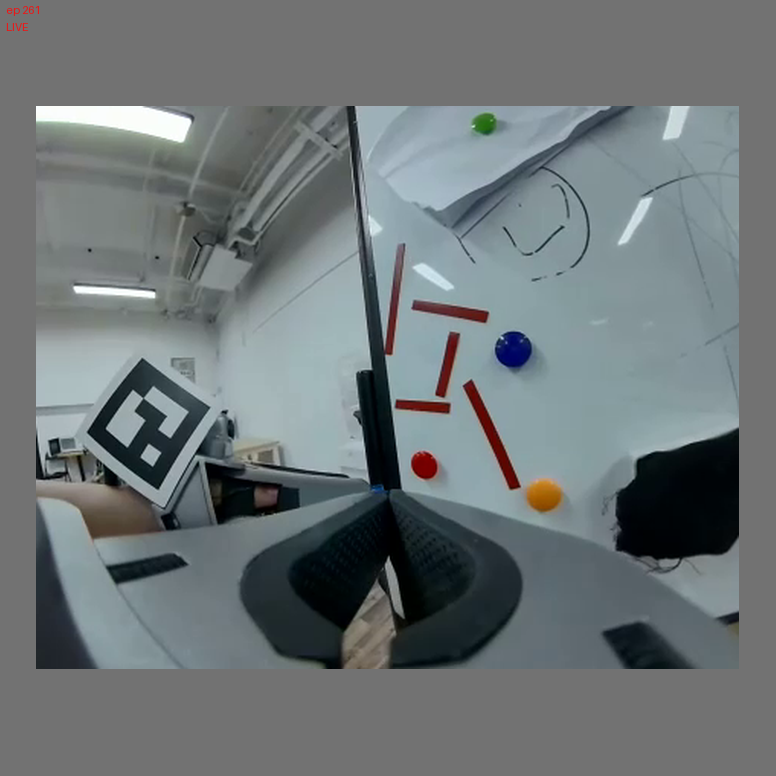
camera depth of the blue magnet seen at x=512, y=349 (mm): 170
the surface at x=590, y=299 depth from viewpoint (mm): 137
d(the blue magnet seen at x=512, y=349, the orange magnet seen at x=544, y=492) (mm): 122
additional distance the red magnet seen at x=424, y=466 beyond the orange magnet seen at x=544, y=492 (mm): 69
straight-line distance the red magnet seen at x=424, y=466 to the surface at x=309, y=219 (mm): 2483
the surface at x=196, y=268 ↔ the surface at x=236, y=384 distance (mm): 1718
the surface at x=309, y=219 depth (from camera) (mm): 1858
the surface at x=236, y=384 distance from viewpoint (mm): 3136
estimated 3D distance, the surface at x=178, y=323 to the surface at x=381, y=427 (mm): 5108
